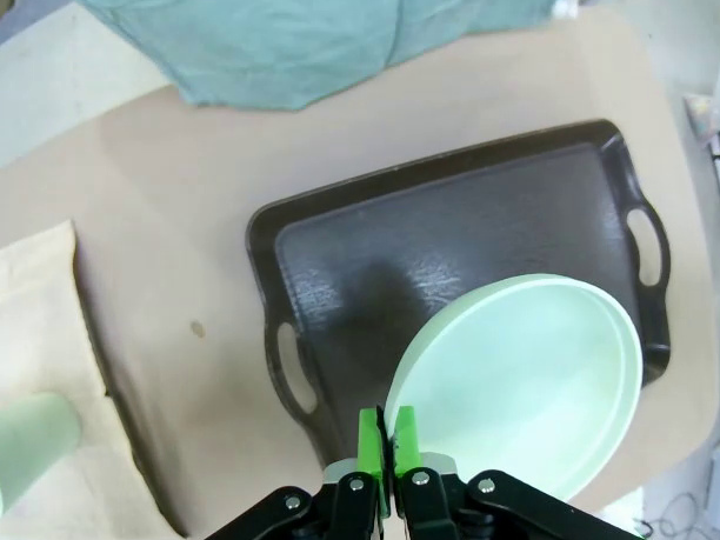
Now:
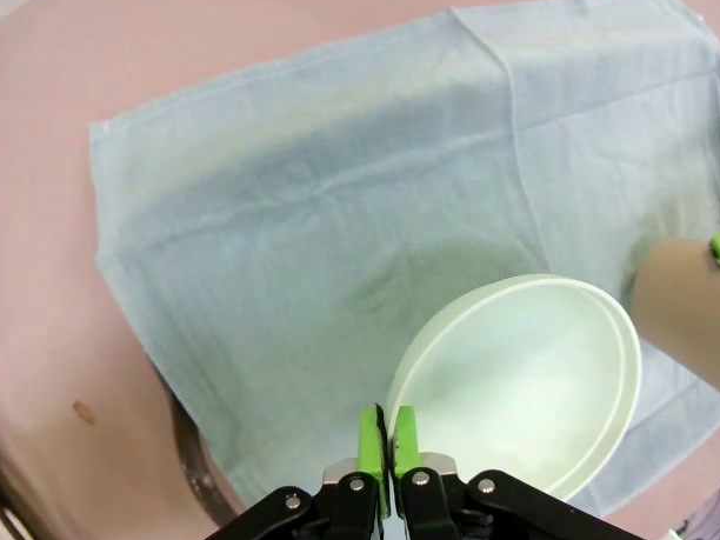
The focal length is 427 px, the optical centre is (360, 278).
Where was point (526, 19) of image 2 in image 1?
[453, 118]
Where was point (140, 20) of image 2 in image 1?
[241, 116]
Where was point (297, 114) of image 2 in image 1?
[320, 173]
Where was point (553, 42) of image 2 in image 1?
[469, 131]
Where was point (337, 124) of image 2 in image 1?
[339, 179]
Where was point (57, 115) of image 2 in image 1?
[193, 160]
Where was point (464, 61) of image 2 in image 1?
[410, 146]
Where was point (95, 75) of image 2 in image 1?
[216, 142]
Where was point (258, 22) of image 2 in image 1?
[302, 124]
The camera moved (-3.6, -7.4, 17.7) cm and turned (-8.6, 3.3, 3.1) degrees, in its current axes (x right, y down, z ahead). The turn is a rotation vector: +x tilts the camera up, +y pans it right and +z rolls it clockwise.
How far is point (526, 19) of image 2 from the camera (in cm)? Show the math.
In image 1: (453, 118)
Lens distortion: too large to triangulate
Depth by eye ≈ 20.6 cm
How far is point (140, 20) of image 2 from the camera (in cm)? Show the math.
In image 1: (241, 116)
Lens distortion: too large to triangulate
Depth by eye ≈ 15.8 cm
